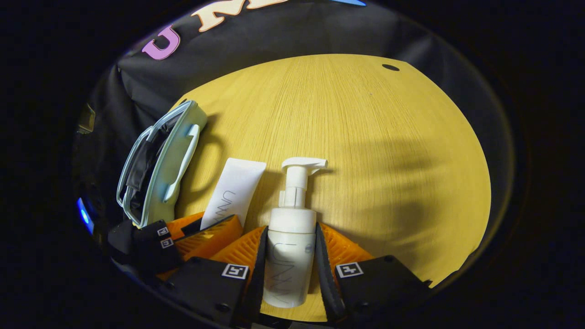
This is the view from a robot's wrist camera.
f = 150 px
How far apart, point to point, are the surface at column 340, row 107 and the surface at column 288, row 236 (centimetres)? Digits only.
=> 21.9
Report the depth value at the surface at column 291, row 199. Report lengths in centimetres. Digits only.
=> 13.5
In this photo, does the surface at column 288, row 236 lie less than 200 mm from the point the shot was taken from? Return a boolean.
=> True
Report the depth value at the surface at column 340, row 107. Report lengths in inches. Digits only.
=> 8.4
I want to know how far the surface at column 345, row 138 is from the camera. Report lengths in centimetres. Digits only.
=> 18.3
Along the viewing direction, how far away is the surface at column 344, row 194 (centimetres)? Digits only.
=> 15.0
